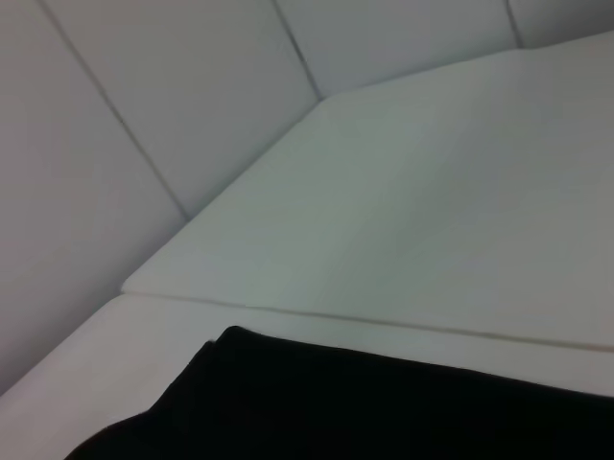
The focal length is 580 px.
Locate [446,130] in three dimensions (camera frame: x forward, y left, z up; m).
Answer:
(0.785, -0.180, 0.137)

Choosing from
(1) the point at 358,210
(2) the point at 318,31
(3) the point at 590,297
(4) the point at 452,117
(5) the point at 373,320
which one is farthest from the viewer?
(2) the point at 318,31

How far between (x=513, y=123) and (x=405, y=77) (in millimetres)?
369

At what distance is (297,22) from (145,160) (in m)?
0.390

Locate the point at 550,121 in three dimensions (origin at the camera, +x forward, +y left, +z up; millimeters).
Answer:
(677, -274, 128)

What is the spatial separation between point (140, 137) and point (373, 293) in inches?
20.46

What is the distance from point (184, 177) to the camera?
0.960m

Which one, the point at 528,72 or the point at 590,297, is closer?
the point at 590,297

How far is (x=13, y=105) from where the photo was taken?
0.774m

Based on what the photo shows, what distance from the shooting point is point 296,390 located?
18.95 inches

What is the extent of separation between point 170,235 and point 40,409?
35.9 cm

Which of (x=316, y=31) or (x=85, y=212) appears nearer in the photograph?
(x=85, y=212)

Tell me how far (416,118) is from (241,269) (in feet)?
1.184

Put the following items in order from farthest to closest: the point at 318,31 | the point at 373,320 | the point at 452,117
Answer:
the point at 318,31, the point at 452,117, the point at 373,320

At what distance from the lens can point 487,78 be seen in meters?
0.878

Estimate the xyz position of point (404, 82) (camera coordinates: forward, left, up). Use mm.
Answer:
(1025, -161, 263)

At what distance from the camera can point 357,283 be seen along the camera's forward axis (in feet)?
1.889

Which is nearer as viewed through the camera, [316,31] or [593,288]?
[593,288]

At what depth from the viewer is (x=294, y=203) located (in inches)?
32.03

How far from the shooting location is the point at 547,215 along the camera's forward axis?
53.0 cm

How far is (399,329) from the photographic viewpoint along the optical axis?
49.2cm

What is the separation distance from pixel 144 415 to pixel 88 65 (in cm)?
53.1

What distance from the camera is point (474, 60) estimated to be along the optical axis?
3.128ft
